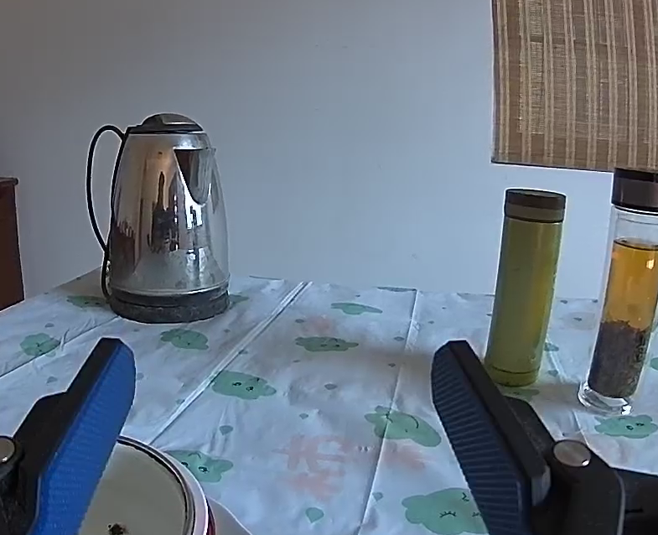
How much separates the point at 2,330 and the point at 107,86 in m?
1.710

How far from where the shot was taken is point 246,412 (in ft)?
1.365

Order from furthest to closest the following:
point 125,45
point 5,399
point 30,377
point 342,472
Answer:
point 125,45
point 30,377
point 5,399
point 342,472

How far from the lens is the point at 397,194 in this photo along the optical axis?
1.780 metres

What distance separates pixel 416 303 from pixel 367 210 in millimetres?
1143

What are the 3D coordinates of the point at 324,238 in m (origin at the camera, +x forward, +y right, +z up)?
(1.870, -0.015, 0.105)

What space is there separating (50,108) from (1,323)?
1872mm

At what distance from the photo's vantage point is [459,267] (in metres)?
1.802

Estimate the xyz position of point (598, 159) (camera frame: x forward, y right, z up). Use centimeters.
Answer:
(163.7, 97.3, 35.7)

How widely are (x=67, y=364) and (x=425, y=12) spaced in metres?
1.612

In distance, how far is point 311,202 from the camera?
184.7cm

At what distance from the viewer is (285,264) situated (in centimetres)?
192.6

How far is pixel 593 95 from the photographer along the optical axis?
62.48 inches

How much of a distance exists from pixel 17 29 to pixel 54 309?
211.3 centimetres

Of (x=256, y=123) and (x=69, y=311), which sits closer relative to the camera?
(x=69, y=311)

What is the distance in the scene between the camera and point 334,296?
714mm

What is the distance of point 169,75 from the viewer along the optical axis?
6.028 feet

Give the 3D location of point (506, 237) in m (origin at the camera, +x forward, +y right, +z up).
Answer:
(0.468, 0.169, 0.025)

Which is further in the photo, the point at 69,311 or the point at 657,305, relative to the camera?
the point at 69,311

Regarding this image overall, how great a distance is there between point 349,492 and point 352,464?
3.1 cm

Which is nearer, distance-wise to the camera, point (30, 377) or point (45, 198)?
point (30, 377)

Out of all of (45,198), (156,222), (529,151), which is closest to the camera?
(156,222)

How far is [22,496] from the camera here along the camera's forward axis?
6.9 centimetres
